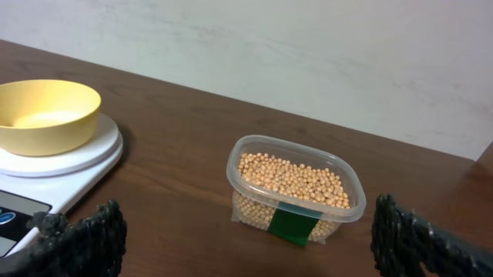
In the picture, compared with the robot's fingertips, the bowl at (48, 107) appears higher.
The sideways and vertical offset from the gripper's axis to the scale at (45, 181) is 9 inches left and 3 inches down.
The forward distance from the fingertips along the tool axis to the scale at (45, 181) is 6 inches.
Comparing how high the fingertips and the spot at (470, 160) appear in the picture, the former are lower.
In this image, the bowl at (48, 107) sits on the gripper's left.
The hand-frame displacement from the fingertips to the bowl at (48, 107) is 10 inches left, 1 inch down and 9 inches forward.
